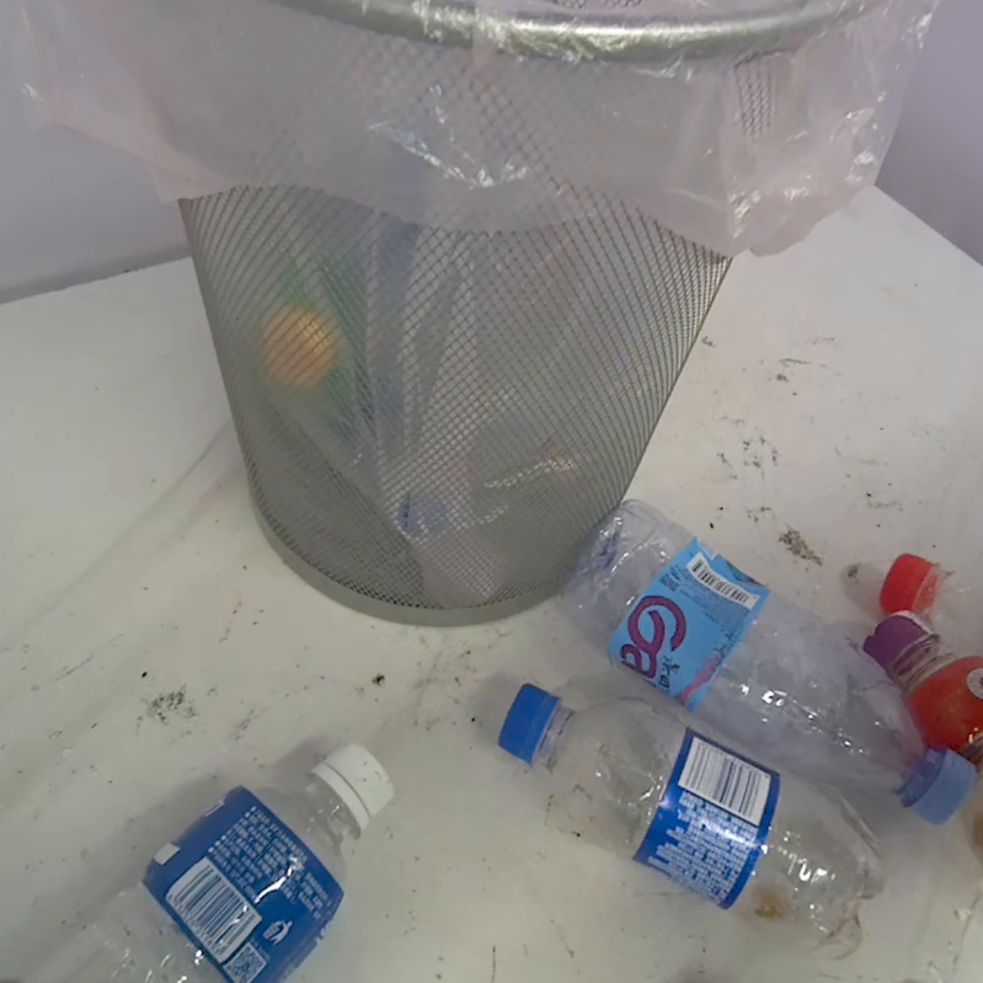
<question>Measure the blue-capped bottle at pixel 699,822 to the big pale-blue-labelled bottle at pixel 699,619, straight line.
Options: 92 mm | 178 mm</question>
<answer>92 mm</answer>
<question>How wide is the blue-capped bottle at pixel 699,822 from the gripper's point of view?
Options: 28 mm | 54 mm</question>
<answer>54 mm</answer>
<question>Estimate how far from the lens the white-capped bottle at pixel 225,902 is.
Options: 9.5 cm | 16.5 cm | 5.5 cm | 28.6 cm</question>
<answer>28.6 cm</answer>
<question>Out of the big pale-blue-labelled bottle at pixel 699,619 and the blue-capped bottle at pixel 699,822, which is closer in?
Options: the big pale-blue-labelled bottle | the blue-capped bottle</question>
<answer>the blue-capped bottle</answer>
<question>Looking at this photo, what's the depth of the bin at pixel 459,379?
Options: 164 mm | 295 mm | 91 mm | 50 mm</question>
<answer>295 mm</answer>
